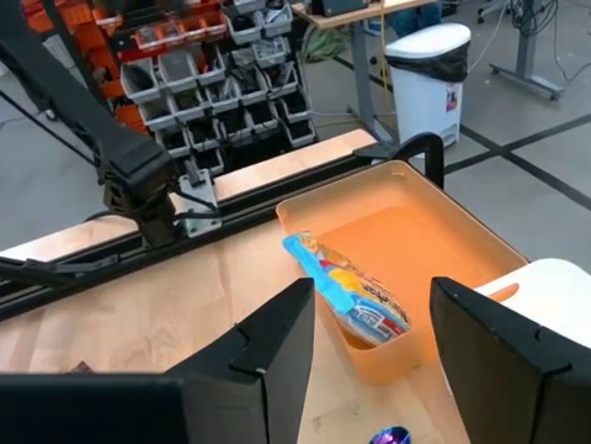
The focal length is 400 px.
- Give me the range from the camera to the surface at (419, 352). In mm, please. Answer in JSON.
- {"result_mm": 354}
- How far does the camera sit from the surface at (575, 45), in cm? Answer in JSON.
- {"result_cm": 301.9}
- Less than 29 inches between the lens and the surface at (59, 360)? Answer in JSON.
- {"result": true}
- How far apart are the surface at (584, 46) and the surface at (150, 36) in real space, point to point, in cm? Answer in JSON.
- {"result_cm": 321.8}
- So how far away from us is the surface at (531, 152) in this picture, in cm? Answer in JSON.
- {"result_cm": 204.0}
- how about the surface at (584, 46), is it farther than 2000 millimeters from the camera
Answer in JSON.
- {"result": true}
